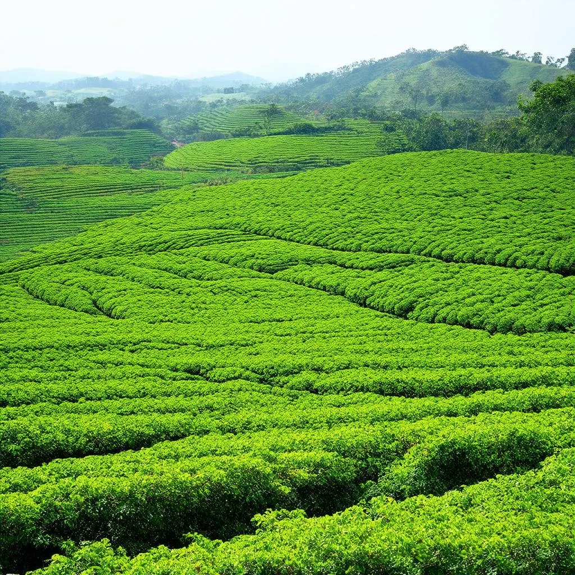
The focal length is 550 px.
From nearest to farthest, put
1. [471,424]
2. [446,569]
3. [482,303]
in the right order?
[446,569] < [471,424] < [482,303]

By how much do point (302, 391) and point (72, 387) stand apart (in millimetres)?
12344

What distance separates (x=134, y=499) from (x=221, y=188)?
64.7 metres

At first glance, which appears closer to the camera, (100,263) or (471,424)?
(471,424)

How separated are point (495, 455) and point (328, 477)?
6118 millimetres

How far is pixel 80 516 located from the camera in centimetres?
1836

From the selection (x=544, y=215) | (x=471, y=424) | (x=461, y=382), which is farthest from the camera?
(x=544, y=215)

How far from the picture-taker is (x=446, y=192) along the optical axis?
6162 centimetres

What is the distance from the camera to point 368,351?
33312 millimetres

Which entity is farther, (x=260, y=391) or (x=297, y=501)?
(x=260, y=391)

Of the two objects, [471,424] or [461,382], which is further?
[461,382]

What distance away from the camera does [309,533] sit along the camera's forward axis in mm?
15773

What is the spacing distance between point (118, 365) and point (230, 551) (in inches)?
772

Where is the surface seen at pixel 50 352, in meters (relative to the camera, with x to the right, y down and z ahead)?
(-14.88, 4.07, 34.75)

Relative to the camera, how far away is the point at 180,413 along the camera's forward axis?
26406 millimetres

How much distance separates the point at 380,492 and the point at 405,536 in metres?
4.94

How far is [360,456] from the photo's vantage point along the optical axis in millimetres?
21062

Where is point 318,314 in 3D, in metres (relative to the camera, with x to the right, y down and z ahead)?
(2.29, 1.96, 40.69)

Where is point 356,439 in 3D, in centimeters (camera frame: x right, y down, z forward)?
(269, 596, 2167)

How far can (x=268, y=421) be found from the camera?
25.5m

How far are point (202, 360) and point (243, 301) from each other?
1199 cm

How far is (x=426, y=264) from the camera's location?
46938 millimetres

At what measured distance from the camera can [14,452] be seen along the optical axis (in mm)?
23125
